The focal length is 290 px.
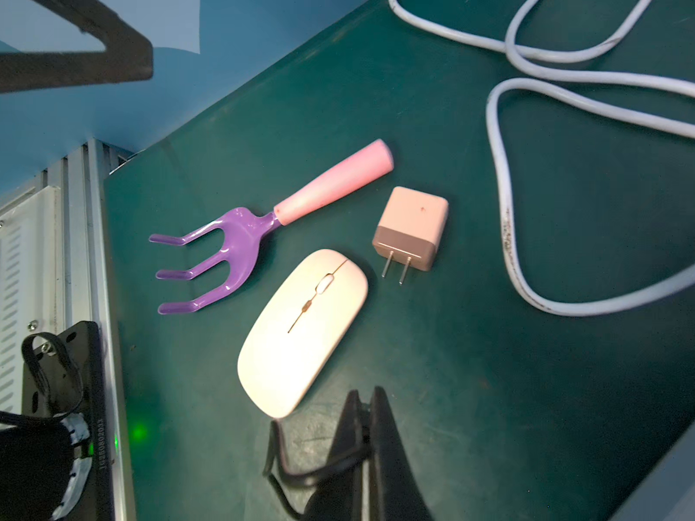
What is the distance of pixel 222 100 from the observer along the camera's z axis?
327 millimetres

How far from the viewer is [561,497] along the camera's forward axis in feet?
0.515

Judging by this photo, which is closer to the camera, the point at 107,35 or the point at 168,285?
the point at 107,35

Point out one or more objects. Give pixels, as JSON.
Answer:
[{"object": "thin black cable", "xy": [286, 471]}]

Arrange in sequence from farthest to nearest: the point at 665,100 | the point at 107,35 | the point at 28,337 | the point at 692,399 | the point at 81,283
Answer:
the point at 81,283 → the point at 28,337 → the point at 665,100 → the point at 692,399 → the point at 107,35

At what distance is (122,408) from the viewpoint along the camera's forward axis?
0.249 metres

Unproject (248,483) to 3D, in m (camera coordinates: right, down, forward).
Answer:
(-0.066, 0.138, 0.206)

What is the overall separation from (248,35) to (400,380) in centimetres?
35.5

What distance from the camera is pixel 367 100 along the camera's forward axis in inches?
10.57

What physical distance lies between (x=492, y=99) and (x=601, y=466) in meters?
0.227

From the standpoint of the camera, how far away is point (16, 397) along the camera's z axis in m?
0.271

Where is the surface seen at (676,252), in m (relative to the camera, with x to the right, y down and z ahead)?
(0.201, -0.005, 0.169)

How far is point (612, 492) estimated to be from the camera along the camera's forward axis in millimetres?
152

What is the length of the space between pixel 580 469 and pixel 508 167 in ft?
0.587

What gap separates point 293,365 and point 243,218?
0.128 metres

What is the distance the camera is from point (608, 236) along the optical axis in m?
0.182

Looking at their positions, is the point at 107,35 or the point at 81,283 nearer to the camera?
the point at 107,35

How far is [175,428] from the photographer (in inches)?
9.12
